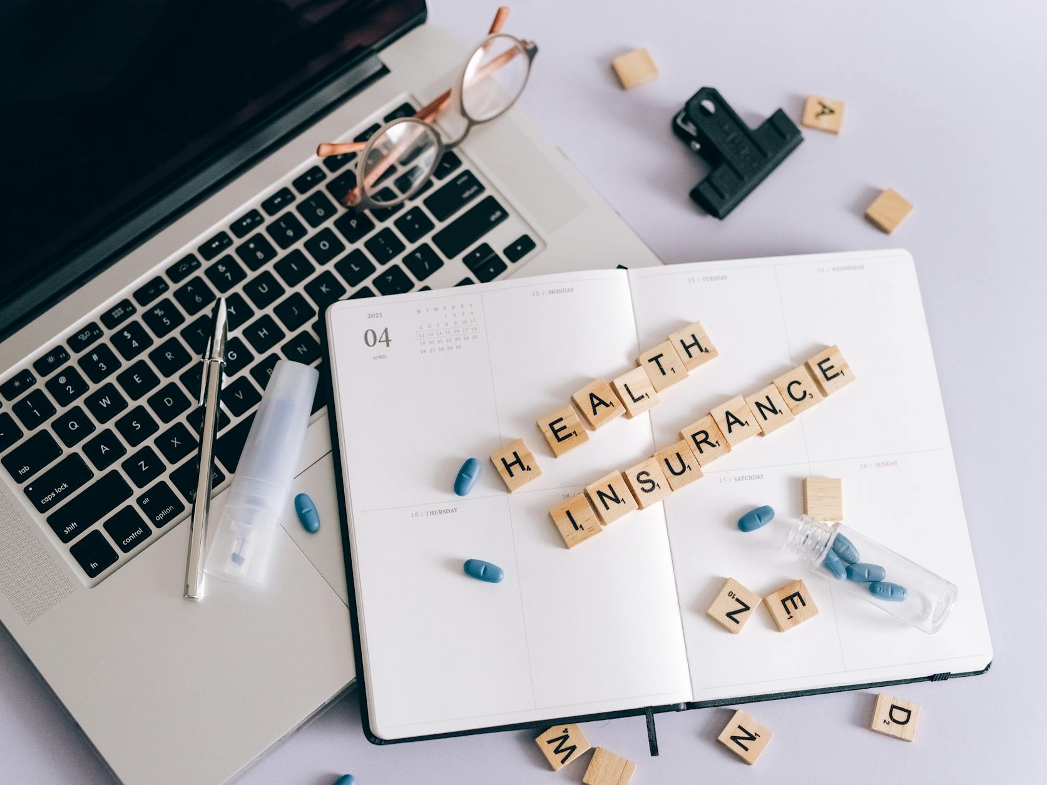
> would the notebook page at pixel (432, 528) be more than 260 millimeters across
nope
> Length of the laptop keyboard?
266 millimeters
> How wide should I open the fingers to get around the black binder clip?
62 millimeters
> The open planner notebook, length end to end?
287 millimeters
